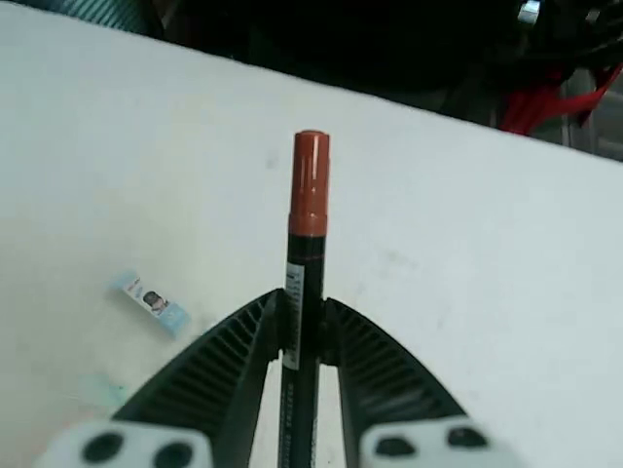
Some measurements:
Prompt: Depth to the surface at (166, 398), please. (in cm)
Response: 8.8 cm.

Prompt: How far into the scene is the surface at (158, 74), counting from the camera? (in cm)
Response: 42.7 cm.

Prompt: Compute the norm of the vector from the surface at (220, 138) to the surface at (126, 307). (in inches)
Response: 6.6 in.

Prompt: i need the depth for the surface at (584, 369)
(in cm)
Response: 34.3 cm.

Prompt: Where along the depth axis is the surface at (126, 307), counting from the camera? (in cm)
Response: 32.6 cm.

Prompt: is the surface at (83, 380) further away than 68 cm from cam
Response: Nope.

